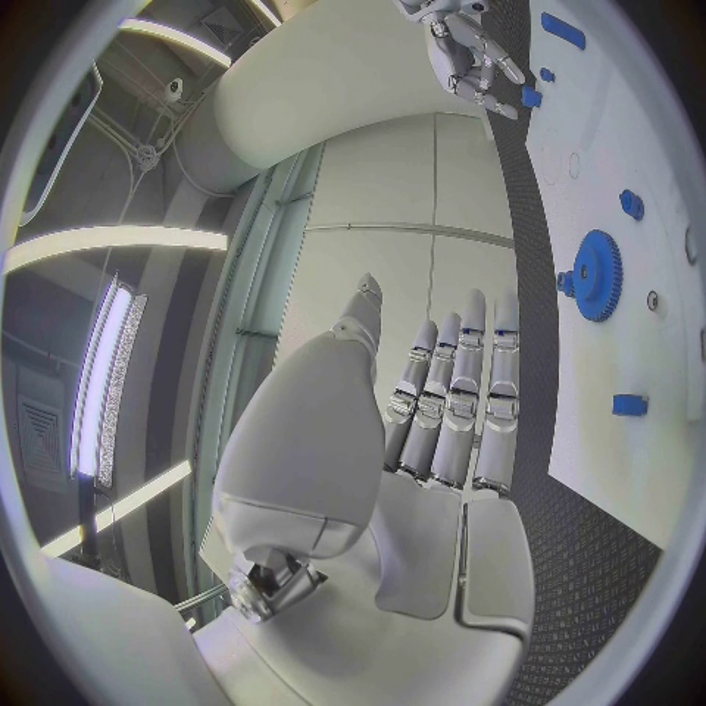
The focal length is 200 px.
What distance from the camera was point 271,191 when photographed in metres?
1.54

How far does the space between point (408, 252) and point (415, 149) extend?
0.61 meters

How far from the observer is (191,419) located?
129.3cm

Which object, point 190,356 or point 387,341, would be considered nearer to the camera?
point 387,341

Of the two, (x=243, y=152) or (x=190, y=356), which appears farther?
(x=190, y=356)

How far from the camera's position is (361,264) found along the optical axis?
1.00 metres

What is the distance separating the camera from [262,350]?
158.3 centimetres

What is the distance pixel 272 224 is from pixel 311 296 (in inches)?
42.20

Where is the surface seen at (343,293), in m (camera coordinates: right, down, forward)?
(-0.063, -0.264, 1.022)

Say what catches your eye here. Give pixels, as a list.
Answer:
- gear [599, 274]

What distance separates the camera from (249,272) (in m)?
1.60

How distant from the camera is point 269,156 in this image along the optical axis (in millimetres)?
1130

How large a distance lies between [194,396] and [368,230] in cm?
162.2

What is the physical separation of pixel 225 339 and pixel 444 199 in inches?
70.73

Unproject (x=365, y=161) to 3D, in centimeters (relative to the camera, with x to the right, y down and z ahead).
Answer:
(6.5, -100.5, 104.6)

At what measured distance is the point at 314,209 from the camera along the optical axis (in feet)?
3.78

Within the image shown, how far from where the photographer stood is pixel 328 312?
104.3 cm

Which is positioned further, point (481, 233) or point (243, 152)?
point (243, 152)
